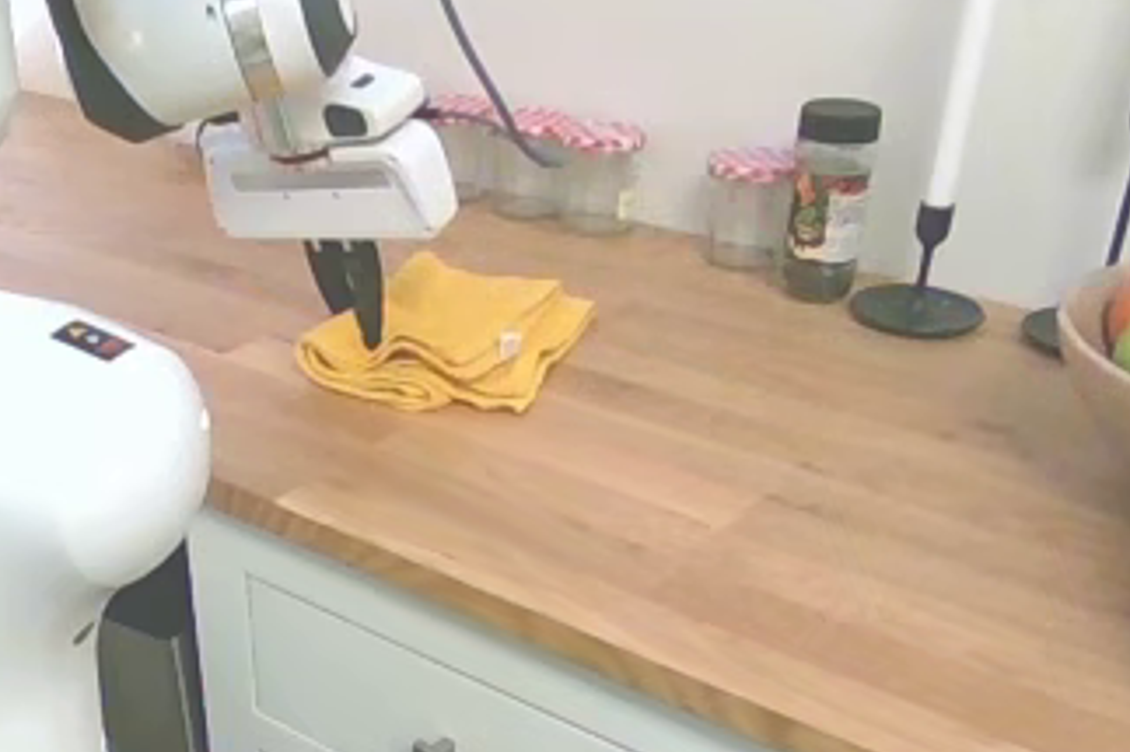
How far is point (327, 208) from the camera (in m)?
0.98
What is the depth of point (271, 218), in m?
1.02
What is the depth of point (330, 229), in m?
0.99
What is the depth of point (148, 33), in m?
0.81
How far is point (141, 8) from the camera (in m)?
0.81
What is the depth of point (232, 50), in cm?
81.6
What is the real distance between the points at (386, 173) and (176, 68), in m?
0.18
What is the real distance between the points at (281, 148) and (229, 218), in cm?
11.2
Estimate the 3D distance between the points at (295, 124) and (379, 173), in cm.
6.6
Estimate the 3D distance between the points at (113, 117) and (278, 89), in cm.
10.2
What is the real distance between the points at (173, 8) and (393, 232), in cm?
22.6
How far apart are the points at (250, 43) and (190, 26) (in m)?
0.04
